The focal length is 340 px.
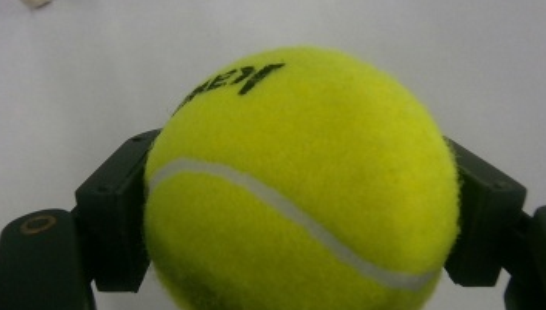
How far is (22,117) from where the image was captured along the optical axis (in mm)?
151

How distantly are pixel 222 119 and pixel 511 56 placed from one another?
5.49 inches

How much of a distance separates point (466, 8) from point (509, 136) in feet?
0.19

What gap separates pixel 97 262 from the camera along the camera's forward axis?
0.246ft

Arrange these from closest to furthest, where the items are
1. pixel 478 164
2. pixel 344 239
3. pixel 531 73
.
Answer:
pixel 344 239 → pixel 478 164 → pixel 531 73

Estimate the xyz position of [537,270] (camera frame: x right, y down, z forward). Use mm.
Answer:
(50, 22, 65)

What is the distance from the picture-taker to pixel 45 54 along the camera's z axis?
152 millimetres

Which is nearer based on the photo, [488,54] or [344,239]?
[344,239]

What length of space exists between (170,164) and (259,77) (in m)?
0.03

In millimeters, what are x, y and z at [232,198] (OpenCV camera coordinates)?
(-7, 8, 59)

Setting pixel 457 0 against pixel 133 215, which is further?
pixel 457 0

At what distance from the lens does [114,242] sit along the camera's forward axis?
0.07 m

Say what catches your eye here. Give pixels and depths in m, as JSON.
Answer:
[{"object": "ball", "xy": [299, 196], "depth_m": 0.056}]

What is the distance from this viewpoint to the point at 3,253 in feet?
0.20

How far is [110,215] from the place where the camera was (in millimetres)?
71

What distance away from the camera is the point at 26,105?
15.1 cm

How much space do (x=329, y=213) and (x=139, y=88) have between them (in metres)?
0.12

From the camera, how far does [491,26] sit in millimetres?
144
